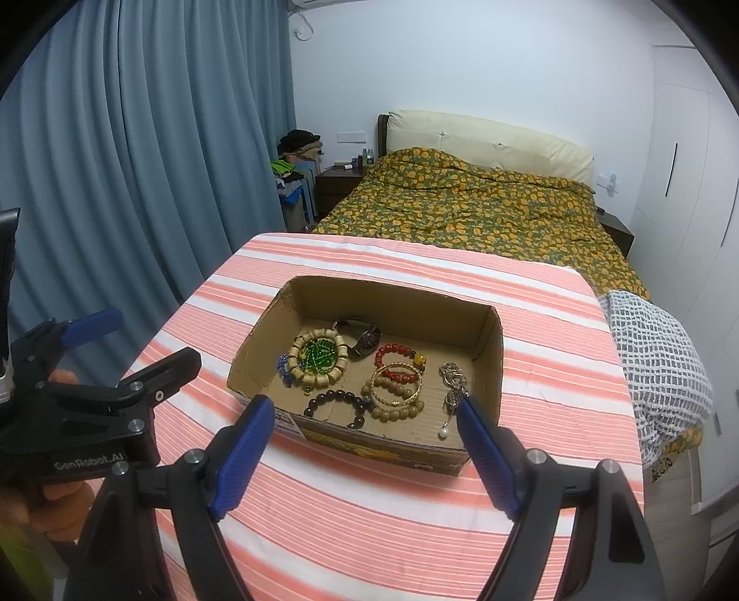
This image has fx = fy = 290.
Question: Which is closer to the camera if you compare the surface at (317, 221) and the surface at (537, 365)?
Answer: surface at (537, 365)

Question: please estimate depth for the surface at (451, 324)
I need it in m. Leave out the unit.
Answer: 0.38

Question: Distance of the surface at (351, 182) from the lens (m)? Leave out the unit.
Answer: 2.09

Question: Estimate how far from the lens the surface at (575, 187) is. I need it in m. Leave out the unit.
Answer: 1.48

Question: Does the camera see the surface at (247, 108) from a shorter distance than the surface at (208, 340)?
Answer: no

